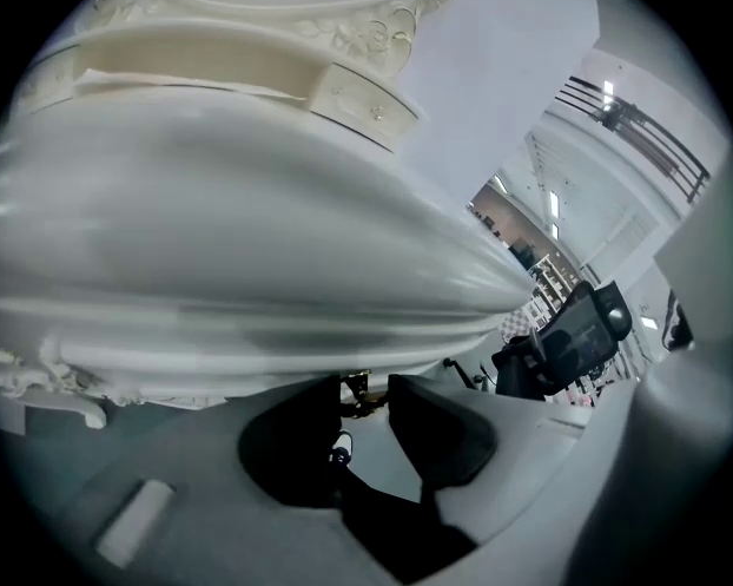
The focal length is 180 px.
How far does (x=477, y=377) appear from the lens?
122.4cm

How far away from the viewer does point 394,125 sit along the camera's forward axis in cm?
22.2

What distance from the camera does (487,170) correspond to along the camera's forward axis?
0.527 m

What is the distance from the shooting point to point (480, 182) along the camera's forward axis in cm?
57.2

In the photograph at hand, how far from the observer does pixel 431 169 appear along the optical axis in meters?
0.468

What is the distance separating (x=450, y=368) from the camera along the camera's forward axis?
47.55 inches

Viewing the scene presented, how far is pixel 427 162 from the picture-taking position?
0.442m

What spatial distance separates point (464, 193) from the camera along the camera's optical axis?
60.5cm

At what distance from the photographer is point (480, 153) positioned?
0.456 meters

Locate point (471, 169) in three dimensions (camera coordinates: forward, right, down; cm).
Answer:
(50.6, 38.2, -44.5)
